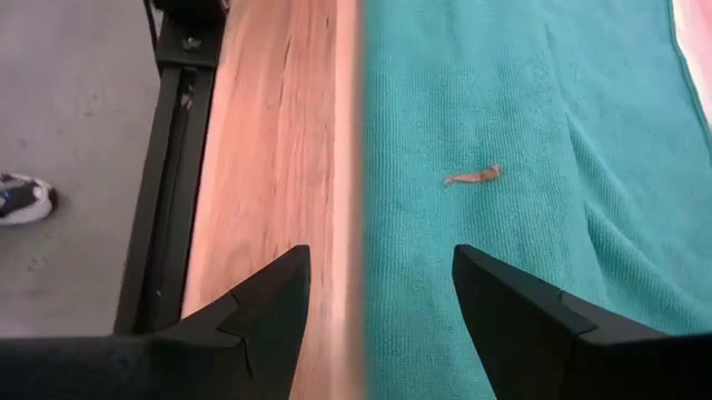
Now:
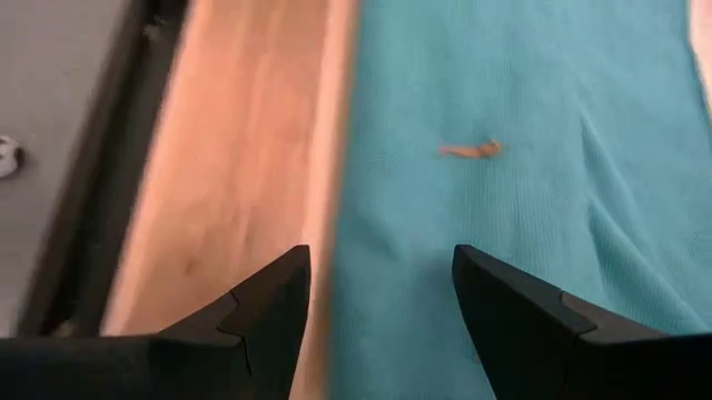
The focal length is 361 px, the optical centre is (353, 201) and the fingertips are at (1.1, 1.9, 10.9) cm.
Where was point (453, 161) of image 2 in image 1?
[458, 188]
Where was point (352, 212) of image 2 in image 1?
[372, 243]
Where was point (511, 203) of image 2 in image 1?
[513, 220]
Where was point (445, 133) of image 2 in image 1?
[448, 165]
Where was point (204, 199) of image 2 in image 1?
[245, 242]
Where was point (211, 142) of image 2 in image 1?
[247, 192]
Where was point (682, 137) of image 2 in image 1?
[678, 138]
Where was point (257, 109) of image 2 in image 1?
[282, 159]
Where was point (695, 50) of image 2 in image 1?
[684, 53]
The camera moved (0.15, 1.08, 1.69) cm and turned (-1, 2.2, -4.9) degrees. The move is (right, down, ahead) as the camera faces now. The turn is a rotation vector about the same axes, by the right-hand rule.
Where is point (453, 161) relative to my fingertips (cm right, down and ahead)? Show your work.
Same point in image 1: (458, 188)
Lens distortion: small
Corrected for the turn = (458, 188) rotated by (1, -2.2, 4.9) degrees = (444, 190)
Disparity in y = 190 - 161 = 29 px
Pixels from centre = 190 - 201 = -11 px
Depth = (focal length * move down - pixels from centre * move ahead) / disparity = (361 * 1.08 - (-11) * 1.69) / 29 = (389.88 - (-18.59)) / 29 = 408.47 / 29 = 14.1 cm
Right of the camera = (x - centre x) * depth / focal length = (453 - 353) * 14.1 / 361 = 3.9 cm
Down from the camera = (y - centre y) * depth / focal length = (161 - 201) * 14.1 / 361 = -1.6 cm
From the fingertips = (right, down, depth) - fingertips = (3.9, -1.6, 14.1) - (1.1, 1.9, 10.9) = (2.8, -3.5, 3.2) cm
Between the fingers? no
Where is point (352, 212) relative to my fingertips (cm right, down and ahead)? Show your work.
Same point in image 1: (372, 243)
Lens distortion: small
Corrected for the turn = (372, 243) rotated by (1, -2.2, 4.9) degrees = (355, 237)
Disparity in y = 237 - 212 = 25 px
Pixels from centre = 237 - 201 = 36 px
Depth = (focal length * move down - pixels from centre * move ahead) / disparity = (361 * 1.08 - 36 * 1.69) / 25 = (389.88 - 60.84) / 25 = 329.04 / 25 = 13.2 cm
Right of the camera = (x - centre x) * depth / focal length = (352 - 353) * 13.2 / 361 = 0.0 cm
Down from the camera = (y - centre y) * depth / focal length = (212 - 201) * 13.2 / 361 = 0.4 cm
From the fingertips = (right, down, depth) - fingertips = (0.0, 0.4, 13.2) - (1.1, 1.9, 10.9) = (-1.1, -1.5, 2.3) cm
Between the fingers? no
